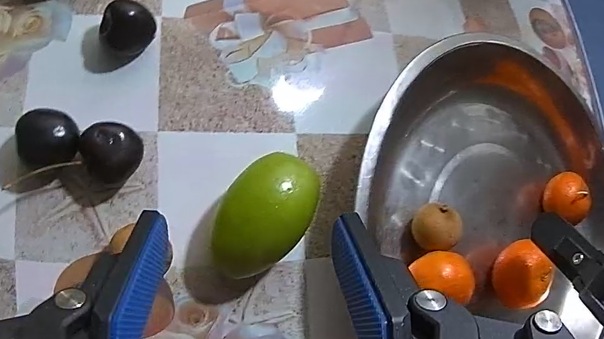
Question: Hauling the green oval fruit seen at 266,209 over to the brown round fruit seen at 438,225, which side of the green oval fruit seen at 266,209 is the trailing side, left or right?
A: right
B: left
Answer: B

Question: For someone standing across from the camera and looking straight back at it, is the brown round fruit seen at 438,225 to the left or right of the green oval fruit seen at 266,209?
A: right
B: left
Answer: B

